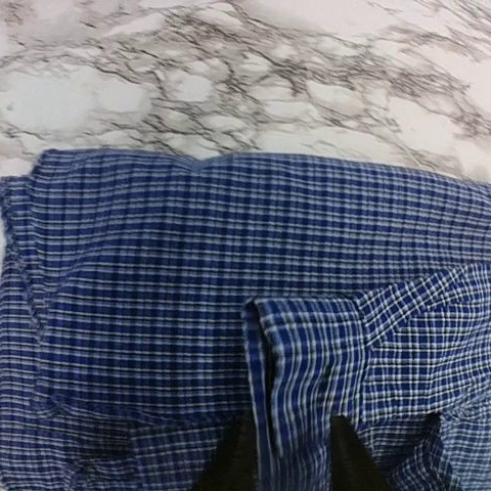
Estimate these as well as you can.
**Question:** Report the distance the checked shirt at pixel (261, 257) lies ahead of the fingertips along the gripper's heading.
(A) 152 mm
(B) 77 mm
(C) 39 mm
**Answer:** (B)

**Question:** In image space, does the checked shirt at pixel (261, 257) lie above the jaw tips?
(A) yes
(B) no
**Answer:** (A)

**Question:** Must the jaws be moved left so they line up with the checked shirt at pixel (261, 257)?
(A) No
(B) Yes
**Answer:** (B)

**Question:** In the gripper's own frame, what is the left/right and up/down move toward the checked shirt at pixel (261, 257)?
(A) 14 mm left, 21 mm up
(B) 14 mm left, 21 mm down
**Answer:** (A)

